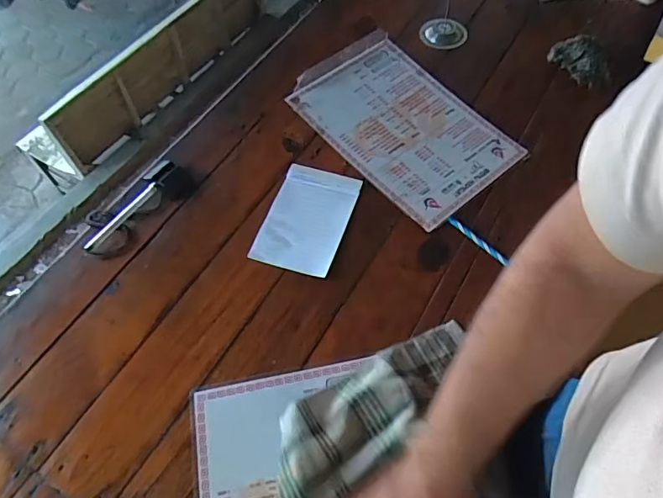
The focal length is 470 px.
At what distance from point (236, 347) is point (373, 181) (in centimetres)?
28.7

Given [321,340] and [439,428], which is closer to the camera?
[439,428]

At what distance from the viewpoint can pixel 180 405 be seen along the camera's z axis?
51.6 centimetres

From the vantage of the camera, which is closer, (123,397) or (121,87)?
(123,397)

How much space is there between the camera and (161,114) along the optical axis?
8.172ft

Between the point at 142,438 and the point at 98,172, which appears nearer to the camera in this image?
the point at 142,438

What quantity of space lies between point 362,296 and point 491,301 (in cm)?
20.8

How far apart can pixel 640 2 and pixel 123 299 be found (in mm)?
999

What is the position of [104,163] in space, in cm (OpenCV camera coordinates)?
(-107.3, -40.4, 224.0)

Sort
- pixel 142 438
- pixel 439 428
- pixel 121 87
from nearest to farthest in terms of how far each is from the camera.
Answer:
1. pixel 439 428
2. pixel 142 438
3. pixel 121 87

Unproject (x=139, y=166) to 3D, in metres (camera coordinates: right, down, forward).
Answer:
(-0.958, -0.408, 2.358)

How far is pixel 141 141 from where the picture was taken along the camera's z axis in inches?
95.47

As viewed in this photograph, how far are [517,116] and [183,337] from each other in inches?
22.70

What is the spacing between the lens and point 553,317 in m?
0.346

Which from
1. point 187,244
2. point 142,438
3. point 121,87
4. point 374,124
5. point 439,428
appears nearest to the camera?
point 439,428

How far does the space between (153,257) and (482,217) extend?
1.424ft

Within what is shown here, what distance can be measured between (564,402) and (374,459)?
8.26 inches

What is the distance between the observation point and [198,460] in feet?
1.597

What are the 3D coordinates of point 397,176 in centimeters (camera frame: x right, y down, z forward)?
(9.0, -10.0, 65.4)

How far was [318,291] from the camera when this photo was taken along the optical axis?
1.900 ft

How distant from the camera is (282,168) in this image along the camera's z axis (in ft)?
2.261

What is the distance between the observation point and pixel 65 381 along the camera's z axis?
1.753 feet

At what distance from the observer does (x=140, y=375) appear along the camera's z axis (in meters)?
0.534
